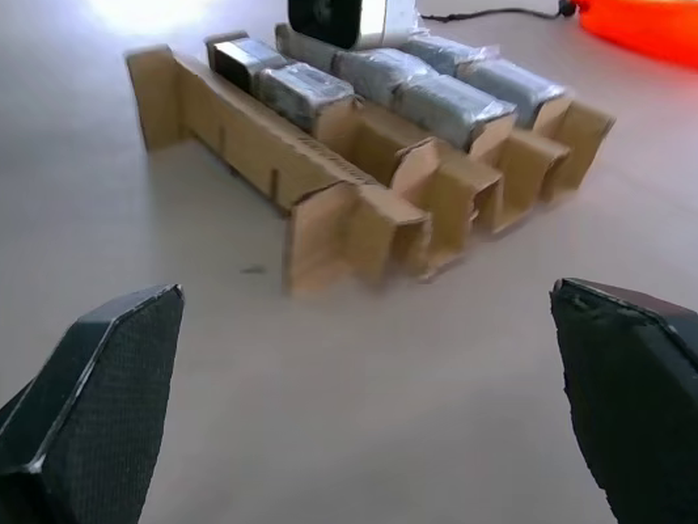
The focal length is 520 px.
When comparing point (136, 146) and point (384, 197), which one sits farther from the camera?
point (136, 146)

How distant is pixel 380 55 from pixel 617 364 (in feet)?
0.677

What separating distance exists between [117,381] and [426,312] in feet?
0.455

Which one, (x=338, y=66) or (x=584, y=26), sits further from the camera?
(x=584, y=26)

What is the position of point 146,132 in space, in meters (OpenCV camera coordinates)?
(-0.106, -0.067, 0.263)

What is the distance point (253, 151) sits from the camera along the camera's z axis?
0.229 m

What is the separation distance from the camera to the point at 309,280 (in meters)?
0.201

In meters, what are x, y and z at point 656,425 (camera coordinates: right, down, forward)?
(0.041, 0.022, 0.071)

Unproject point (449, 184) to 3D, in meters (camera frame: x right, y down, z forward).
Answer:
(0.040, -0.032, 0.213)

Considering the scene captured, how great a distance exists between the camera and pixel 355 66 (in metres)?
0.253

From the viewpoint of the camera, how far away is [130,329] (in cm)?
7.5

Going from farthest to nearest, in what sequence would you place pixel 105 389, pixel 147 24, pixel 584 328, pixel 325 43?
pixel 147 24 > pixel 325 43 > pixel 584 328 > pixel 105 389

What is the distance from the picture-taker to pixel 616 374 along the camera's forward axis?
8.0 centimetres

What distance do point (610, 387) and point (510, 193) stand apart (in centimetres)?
17.6

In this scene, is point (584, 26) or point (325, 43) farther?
point (584, 26)

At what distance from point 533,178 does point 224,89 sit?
149 mm

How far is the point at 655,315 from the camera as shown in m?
0.076

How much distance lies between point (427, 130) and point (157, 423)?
187mm

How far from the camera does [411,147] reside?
20.2 cm

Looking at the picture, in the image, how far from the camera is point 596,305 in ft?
0.283

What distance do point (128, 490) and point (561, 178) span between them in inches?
9.92

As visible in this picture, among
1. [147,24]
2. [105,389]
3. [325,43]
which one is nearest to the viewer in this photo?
[105,389]

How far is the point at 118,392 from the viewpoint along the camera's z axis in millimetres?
70
